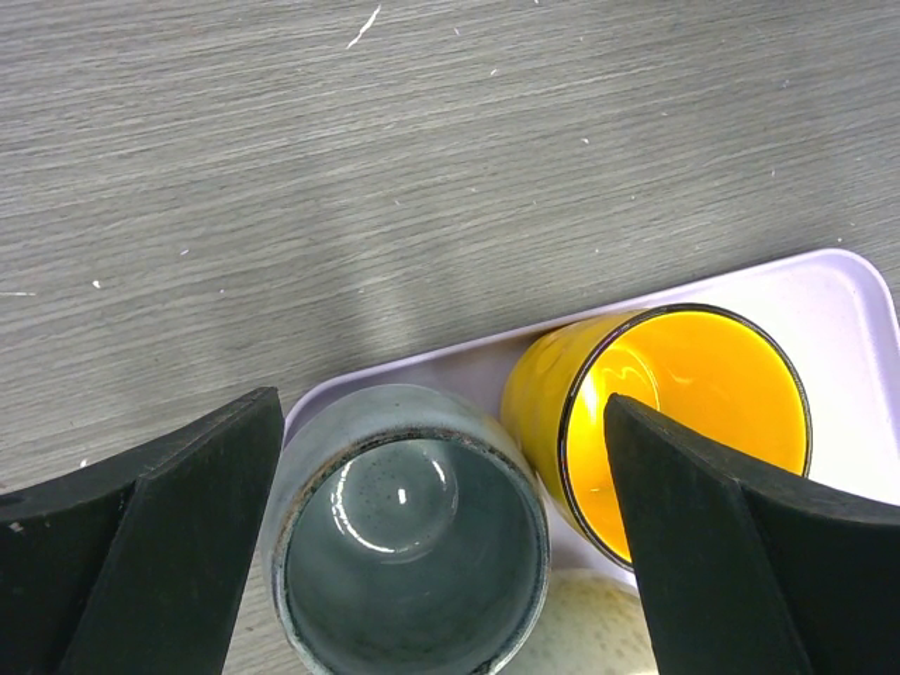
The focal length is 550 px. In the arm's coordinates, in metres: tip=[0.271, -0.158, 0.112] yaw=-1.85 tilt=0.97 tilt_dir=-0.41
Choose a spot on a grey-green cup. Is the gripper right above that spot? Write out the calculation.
Grey-green cup: pixel (404, 542)
Spot straight below the gripper: (430, 400)
Gap right in the image: about 0.000 m
Gap up in the image: about -0.061 m
Image right, in the arm's axes = (cos(yaw), sin(yaw)) = (cos(-1.85), sin(-1.85)) = (-0.276, -0.961)
Image up, in the arm's axes = (-sin(yaw), cos(yaw)) = (0.961, -0.276)
Move = gap right * image right + gap up * image up = 0.000 * (-0.276, -0.961) + (-0.061) * (0.961, -0.276) = (-0.059, 0.017) m
Target = tip + move = (0.271, -0.158) + (-0.059, 0.017) = (0.212, -0.141) m
Length of the move = sqrt((-0.059)^2 + 0.017^2) = 0.061 m
Lined up (within 0.02 m)? 0.061 >= 0.02, so no
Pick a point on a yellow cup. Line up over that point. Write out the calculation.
Yellow cup: pixel (695, 362)
Spot straight below the gripper: (430, 400)
Gap right in the image: about 0.107 m
Gap up in the image: about 0.014 m
Image right, in the arm's axes = (cos(yaw), sin(yaw)) = (cos(-1.85), sin(-1.85)) = (-0.276, -0.961)
Image up, in the arm's axes = (-sin(yaw), cos(yaw)) = (0.961, -0.276)
Move = gap right * image right + gap up * image up = 0.107 * (-0.276, -0.961) + 0.014 * (0.961, -0.276) = (-0.016, -0.107) m
Target = tip + move = (0.271, -0.158) + (-0.016, -0.107) = (0.255, -0.265) m
Length of the move = sqrt((-0.016)^2 + (-0.107)^2) = 0.108 m
Lined up to begin with (within 0.02 m)? 0.108 >= 0.02, so no
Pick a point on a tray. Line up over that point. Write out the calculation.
Tray: pixel (823, 303)
Spot straight below the gripper: (430, 400)
Gap right in the image: about 0.214 m
Gap up in the image: about 0.047 m
Image right, in the arm's axes = (cos(yaw), sin(yaw)) = (cos(-1.85), sin(-1.85)) = (-0.276, -0.961)
Image up, in the arm's axes = (-sin(yaw), cos(yaw)) = (0.961, -0.276)
Move = gap right * image right + gap up * image up = 0.214 * (-0.276, -0.961) + 0.047 * (0.961, -0.276) = (-0.014, -0.219) m
Target = tip + move = (0.271, -0.158) + (-0.014, -0.219) = (0.257, -0.377) m
Length of the move = sqrt((-0.014)^2 + (-0.219)^2) = 0.219 m
Lined up to begin with (within 0.02 m)? 0.219 >= 0.02, so no
